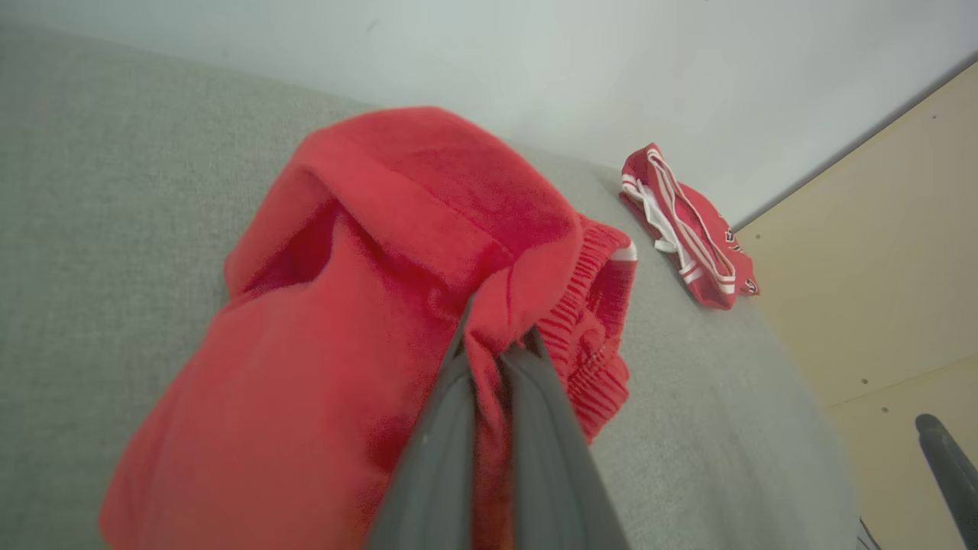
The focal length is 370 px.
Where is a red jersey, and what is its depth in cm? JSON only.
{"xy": [688, 229], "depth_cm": 37.3}
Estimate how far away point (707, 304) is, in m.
0.350
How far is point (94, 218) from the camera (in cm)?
12.8
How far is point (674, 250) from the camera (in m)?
0.374
